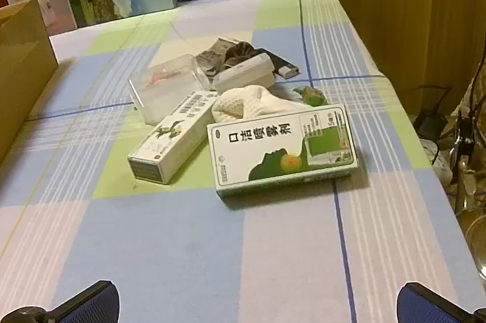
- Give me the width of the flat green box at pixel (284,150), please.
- 0.06 m.
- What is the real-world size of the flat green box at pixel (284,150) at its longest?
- 0.12 m.
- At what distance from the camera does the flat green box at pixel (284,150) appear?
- 0.34 m.
